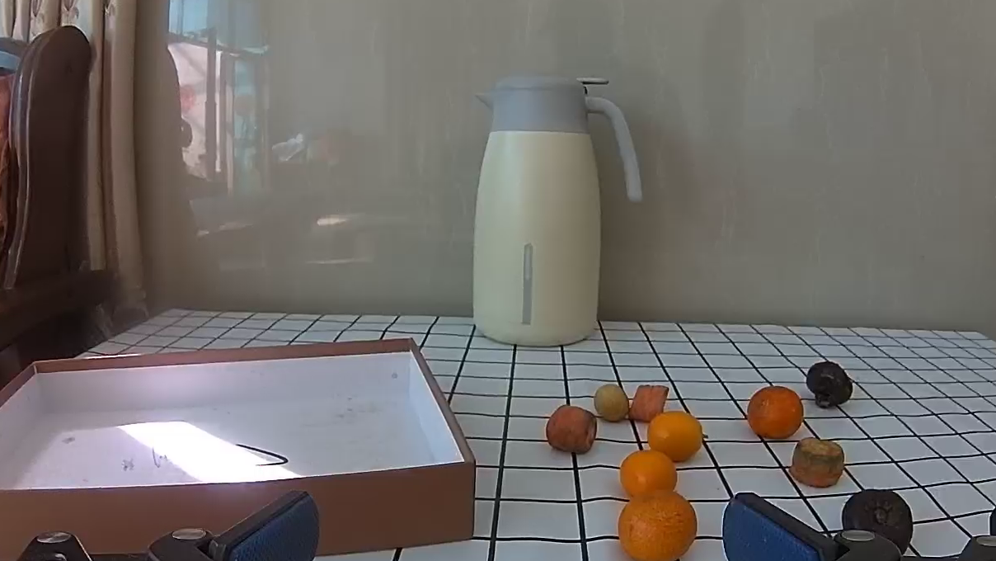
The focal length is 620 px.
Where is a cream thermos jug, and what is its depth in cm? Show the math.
Location: (539, 197)
Edge pixels: (553, 345), (561, 77)
Size in the image = √((561 - 553)² + (345 - 77)²) = 268 px
Real size ≈ 26.7 cm
Distance from the camera = focal length · real size / size in the image = 620 · 26.7 / 268 = 61.8 cm
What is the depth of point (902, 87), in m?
0.651
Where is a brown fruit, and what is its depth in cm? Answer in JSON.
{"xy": [819, 462], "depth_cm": 35.3}
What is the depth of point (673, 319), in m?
0.749
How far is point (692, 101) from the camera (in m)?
0.676
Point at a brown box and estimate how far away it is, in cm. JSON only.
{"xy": [118, 450], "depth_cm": 36.0}
